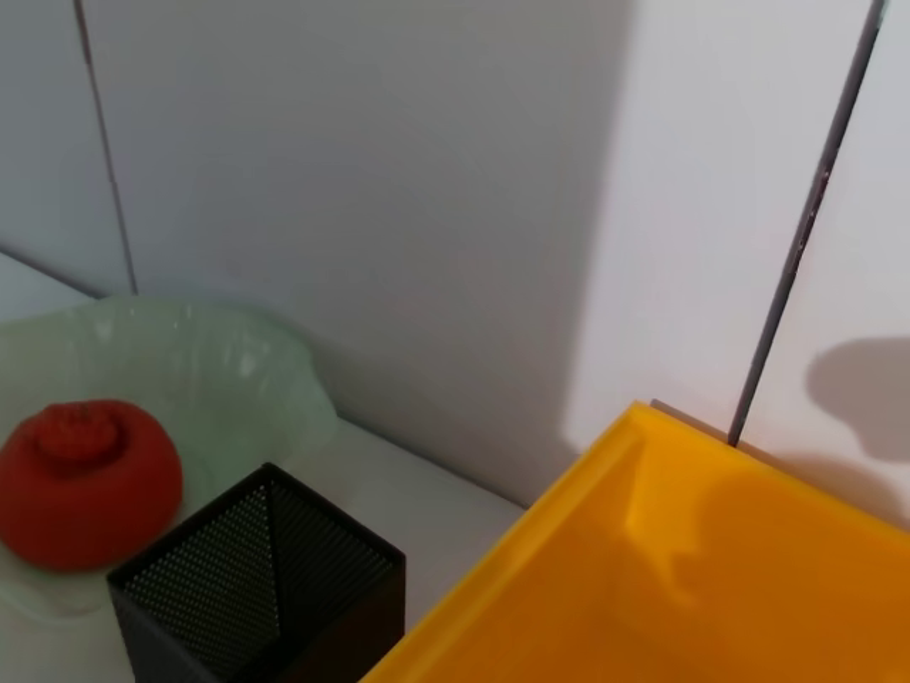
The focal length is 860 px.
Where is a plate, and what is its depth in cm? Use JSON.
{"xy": [213, 369], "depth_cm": 50.0}
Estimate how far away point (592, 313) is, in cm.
38.7
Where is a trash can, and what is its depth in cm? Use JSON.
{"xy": [640, 569], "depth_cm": 40.2}
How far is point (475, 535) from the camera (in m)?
0.449
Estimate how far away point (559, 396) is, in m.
0.422
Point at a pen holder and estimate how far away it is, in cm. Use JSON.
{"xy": [258, 589], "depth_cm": 35.6}
